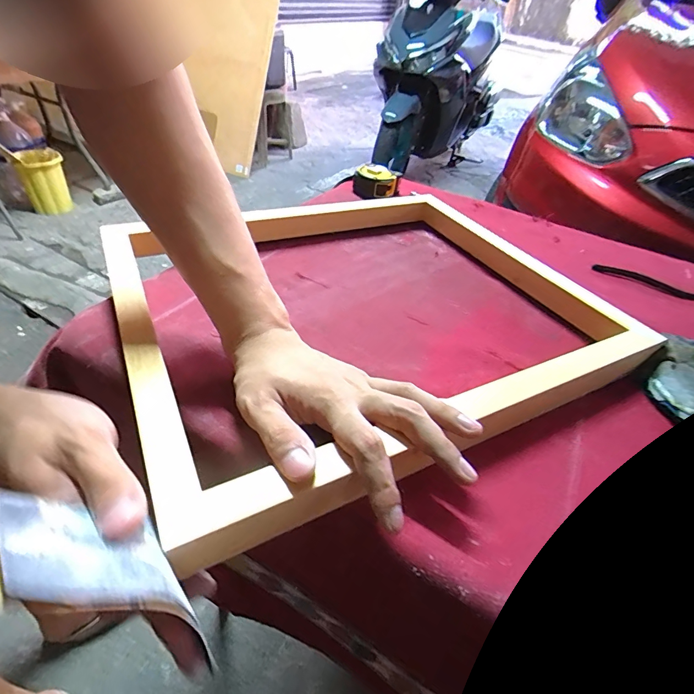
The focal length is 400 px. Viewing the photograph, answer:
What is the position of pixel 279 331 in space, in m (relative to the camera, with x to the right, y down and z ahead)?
(-0.049, -0.011, 0.296)

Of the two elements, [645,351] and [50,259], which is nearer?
[645,351]

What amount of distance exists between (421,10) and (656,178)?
6.008 feet

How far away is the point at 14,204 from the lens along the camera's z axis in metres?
2.004

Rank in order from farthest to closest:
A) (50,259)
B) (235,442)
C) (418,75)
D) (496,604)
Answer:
(418,75), (50,259), (235,442), (496,604)

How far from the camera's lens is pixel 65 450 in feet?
0.637

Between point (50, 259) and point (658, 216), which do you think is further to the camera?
point (50, 259)

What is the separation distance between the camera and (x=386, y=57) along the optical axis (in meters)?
2.327

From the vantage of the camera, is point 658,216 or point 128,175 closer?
point 128,175

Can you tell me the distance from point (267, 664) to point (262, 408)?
765 mm

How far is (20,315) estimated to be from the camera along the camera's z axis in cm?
145.5

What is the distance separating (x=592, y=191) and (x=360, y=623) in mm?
1294

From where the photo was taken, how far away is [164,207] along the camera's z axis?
0.278m

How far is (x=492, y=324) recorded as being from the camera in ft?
1.362

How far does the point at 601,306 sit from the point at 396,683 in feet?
1.240

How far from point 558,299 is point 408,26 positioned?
2452 millimetres

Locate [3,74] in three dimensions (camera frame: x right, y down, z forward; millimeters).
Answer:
(-1395, -1107, 1640)

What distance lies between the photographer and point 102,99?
0.851 feet

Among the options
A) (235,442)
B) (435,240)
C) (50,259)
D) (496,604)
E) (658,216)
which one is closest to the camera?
(496,604)

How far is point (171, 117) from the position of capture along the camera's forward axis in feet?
0.871

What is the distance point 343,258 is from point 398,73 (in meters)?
2.343

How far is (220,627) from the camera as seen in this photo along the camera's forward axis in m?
0.784

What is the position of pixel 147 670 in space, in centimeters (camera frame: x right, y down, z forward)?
(-36.7, 59.3, 74.2)
